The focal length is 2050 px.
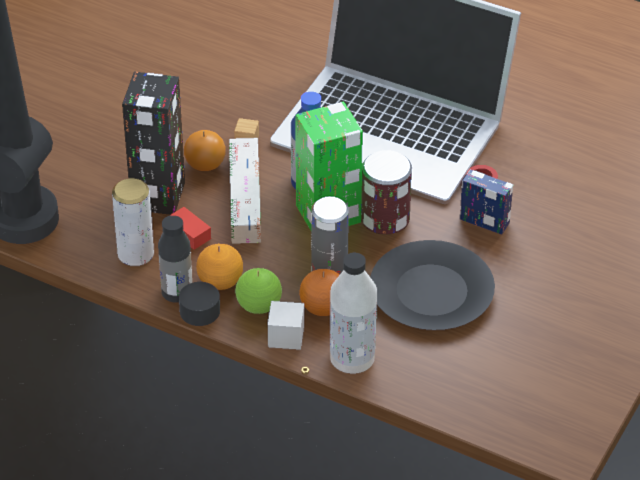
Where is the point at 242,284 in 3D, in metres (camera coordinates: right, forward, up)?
(-0.110, 2.915, -0.063)

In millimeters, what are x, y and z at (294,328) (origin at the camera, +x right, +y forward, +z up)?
(-36, 2867, -124)

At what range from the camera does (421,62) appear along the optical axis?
3.241 m

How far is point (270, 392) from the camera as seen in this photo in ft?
13.280

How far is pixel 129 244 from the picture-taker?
9.767ft

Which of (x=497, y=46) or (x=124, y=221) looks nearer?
(x=124, y=221)

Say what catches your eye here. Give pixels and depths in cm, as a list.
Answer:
- bottle [174,258]: 289.8 cm
- can [133,222]: 294.5 cm

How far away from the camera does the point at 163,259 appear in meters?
2.907

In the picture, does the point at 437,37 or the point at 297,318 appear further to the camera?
the point at 437,37

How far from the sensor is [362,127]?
10.545ft

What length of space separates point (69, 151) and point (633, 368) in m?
0.943

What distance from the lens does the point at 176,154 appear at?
3045 mm

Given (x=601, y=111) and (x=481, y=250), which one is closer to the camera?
(x=481, y=250)

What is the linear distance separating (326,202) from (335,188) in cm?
9.5

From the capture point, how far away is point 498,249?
9.977ft

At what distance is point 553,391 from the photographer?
2843mm

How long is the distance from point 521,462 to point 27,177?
81.6 centimetres

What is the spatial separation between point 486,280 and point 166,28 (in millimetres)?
776
